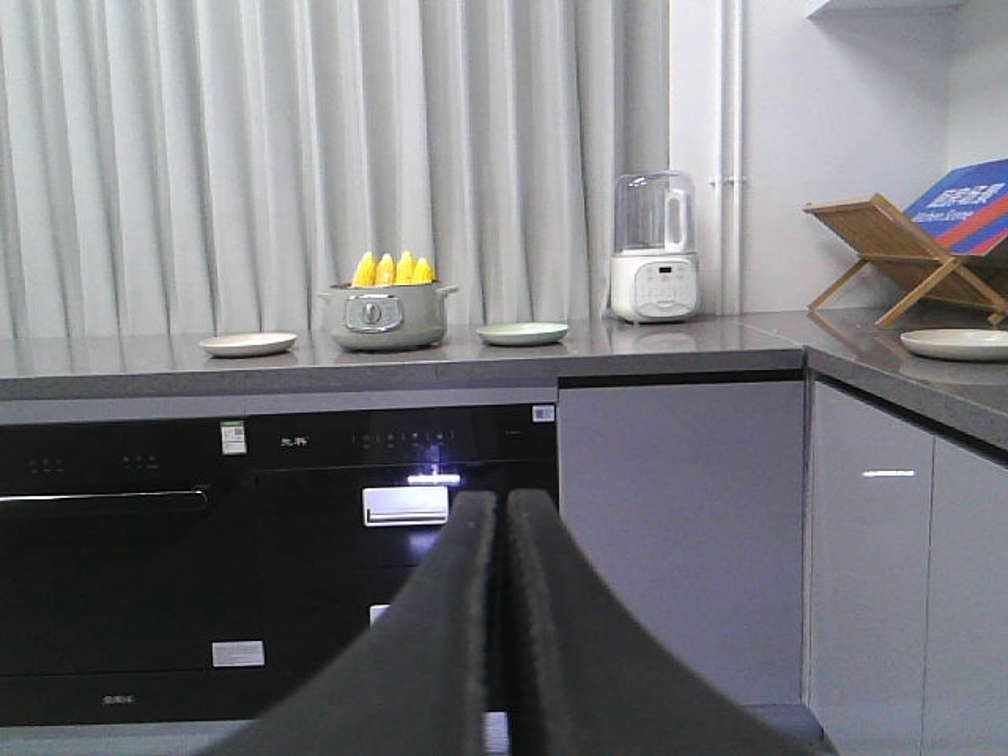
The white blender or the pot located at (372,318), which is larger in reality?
the white blender

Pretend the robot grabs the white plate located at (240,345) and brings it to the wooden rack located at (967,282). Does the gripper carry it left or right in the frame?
right

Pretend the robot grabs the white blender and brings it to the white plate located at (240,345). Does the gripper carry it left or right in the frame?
left

